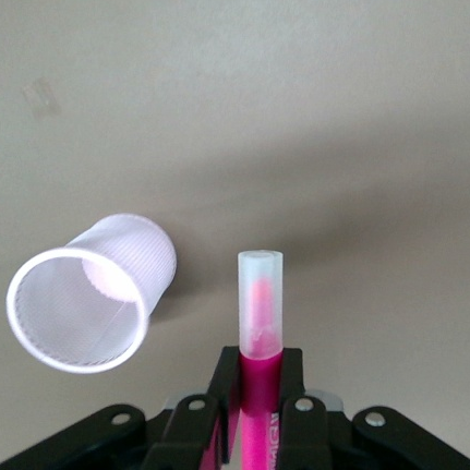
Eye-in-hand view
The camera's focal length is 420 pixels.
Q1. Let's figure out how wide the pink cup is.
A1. approx. 9 centimetres

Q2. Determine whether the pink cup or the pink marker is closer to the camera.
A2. the pink marker

